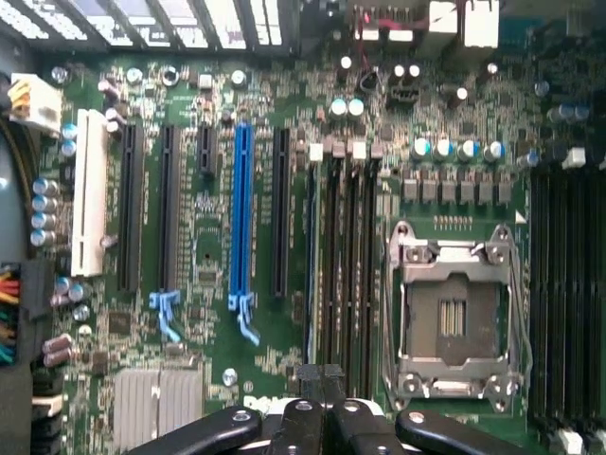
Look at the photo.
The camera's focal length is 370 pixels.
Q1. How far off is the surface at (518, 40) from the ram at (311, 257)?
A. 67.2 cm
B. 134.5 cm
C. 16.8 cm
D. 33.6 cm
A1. C

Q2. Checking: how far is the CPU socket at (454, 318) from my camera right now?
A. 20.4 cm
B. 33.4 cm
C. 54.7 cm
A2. A

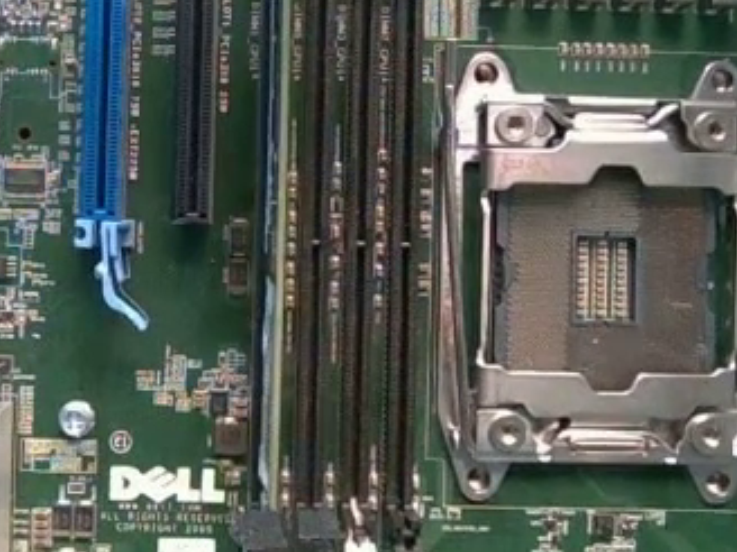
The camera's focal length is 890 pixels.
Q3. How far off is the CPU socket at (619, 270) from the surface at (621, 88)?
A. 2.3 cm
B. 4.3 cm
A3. B

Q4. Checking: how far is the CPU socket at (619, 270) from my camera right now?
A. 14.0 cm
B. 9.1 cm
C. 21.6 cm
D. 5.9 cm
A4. C

